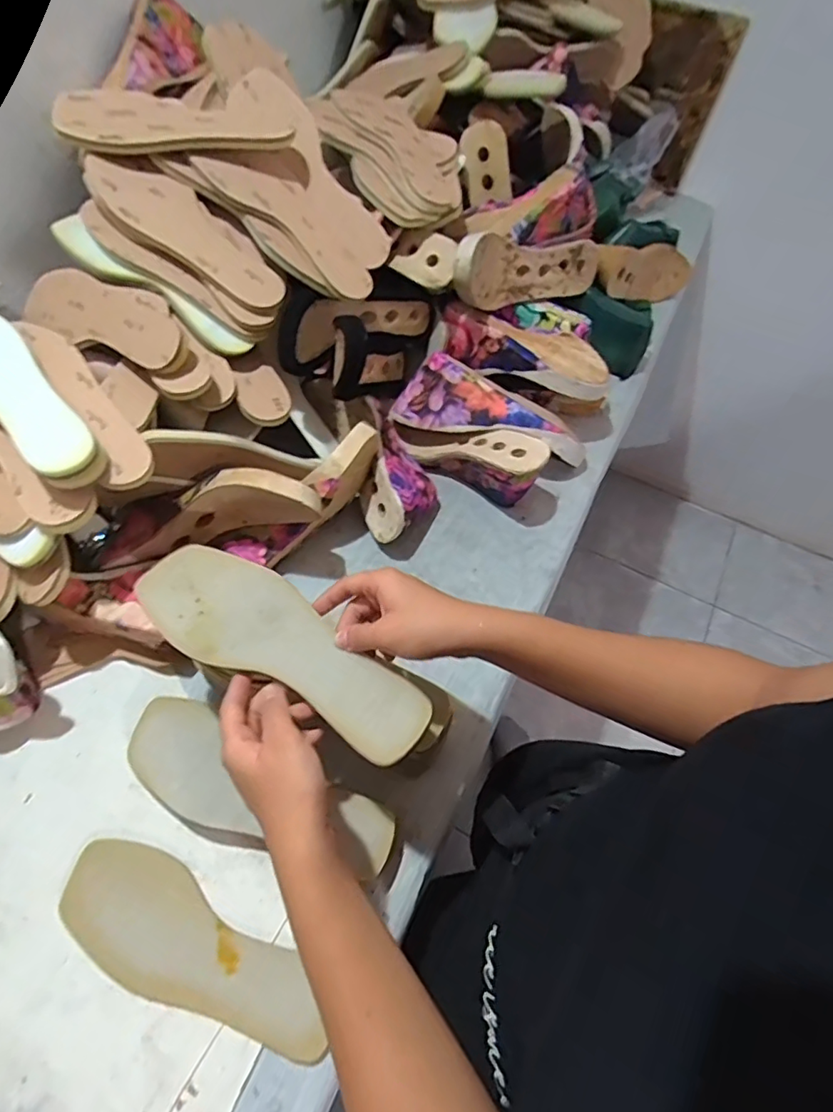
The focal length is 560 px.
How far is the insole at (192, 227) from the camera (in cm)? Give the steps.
Endpoints: (84, 166), (285, 290)
Actual size ~ 24.4 cm
Size in pixels = sqrt((285 - 84)**2 + (290 - 166)**2) = 236 px
Distance = focal length * actual size / size in pixels = 560 * 24.4 / 236 = 57.9 cm
